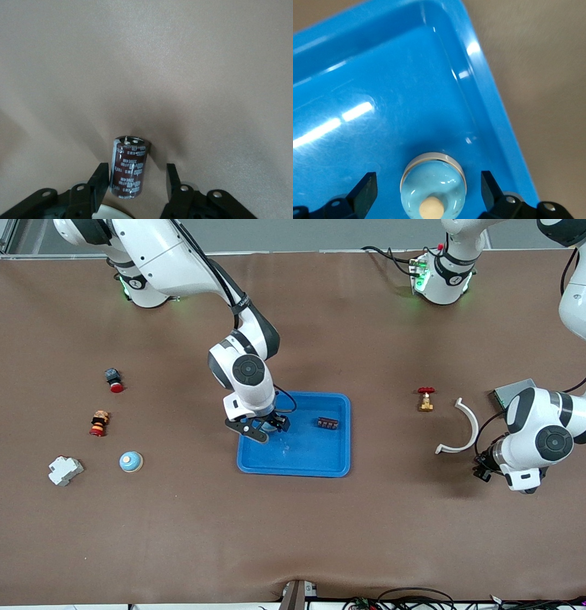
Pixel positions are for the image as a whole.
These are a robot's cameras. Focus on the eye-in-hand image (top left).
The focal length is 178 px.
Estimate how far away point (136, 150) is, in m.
0.14
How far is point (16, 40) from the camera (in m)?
0.17
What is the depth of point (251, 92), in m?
0.15
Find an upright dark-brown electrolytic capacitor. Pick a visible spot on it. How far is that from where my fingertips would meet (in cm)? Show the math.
Where the fingertips would meet: pixel (136, 178), depth ≈ 16.4 cm
Upright dark-brown electrolytic capacitor: pixel (129, 166), depth ≈ 13.8 cm
Forward = object depth − fingertip depth = 13.8 − 16.4 = -2.6 cm
Right of the fingertips ≈ -0.4 cm
Down from the fingertips ≈ -1.9 cm
Total distance = √(forward² + right² + down²) = √((-2.6)² + (-0.4)² + (-1.9)²) = 3.2 cm
